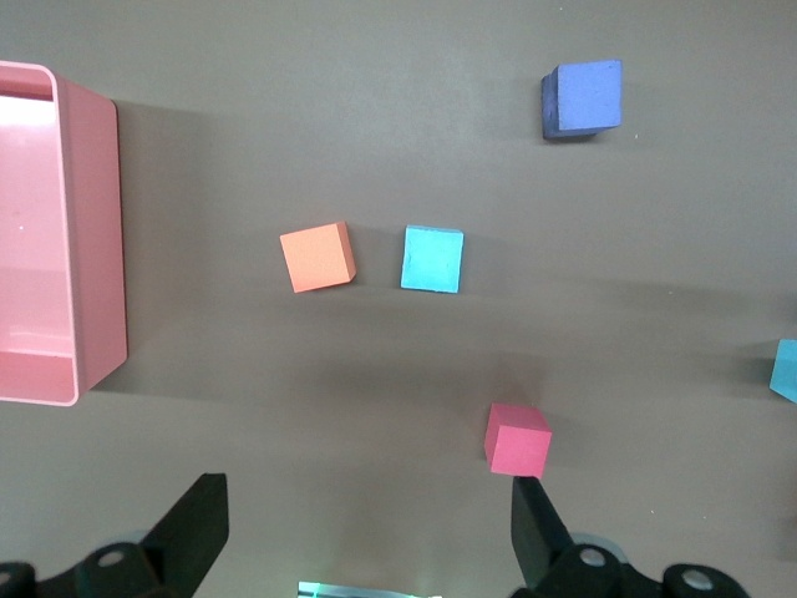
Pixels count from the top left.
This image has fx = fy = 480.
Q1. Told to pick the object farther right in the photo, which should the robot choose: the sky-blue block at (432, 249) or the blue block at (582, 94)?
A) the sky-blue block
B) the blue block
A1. B

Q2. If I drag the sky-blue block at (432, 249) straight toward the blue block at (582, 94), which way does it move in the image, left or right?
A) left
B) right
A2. B

